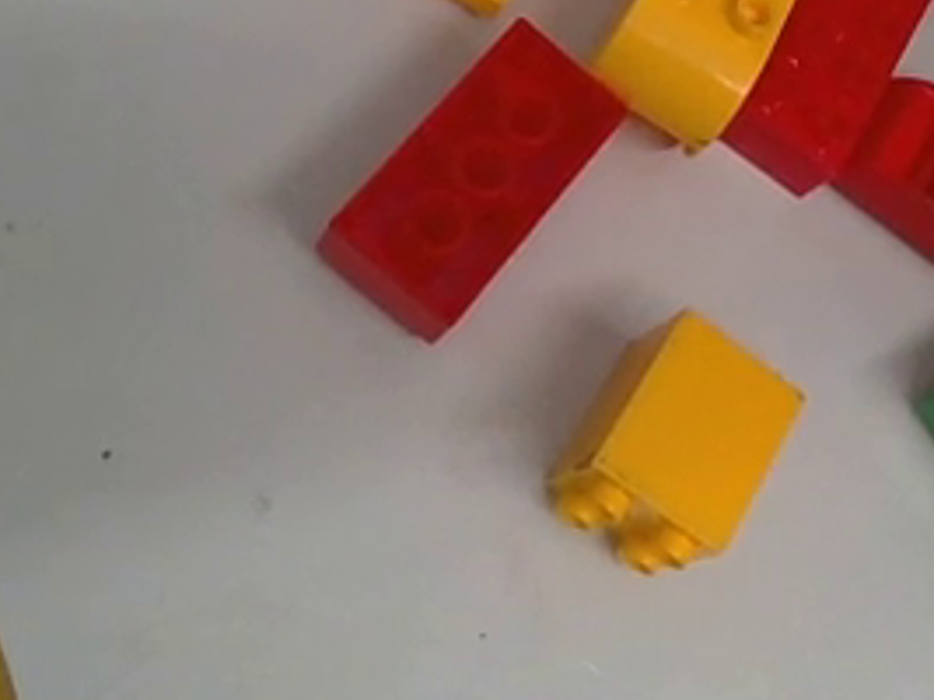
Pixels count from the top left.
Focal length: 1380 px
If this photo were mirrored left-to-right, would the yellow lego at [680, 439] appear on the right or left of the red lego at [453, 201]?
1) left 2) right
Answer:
1
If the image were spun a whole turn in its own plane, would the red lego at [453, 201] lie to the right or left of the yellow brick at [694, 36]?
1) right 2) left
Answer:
2
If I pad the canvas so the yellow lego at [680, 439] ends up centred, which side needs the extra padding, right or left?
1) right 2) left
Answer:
1
